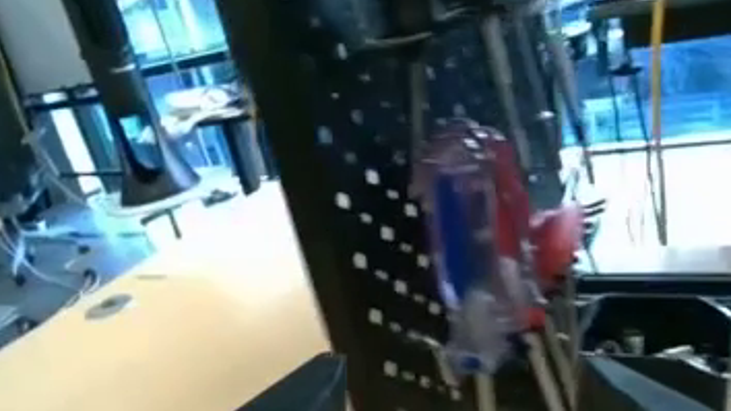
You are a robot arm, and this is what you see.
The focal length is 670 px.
Question: Checking: how far is the surface at <358, 188> from my camera right now? Roughly is fine.
Answer: I'd say 26 cm.

Question: How far into the scene is the surface at <160, 7>, counting from the camera? Roughly is fine.
Answer: Around 404 cm.

Question: Estimate, in the real 3D scene, the distance from the surface at <242, 275> to the surface at <160, 7>. Roughly is fine.
Answer: They're about 336 cm apart.

Question: what's the real distance the surface at <11, 151> to the surface at <525, 275>
Roughly is fine.
Answer: Best guess: 404 cm.

Question: Given the surface at <79, 143> and the surface at <525, 275>, return the one farther from the camera.
Answer: The surface at <79, 143> is farther.

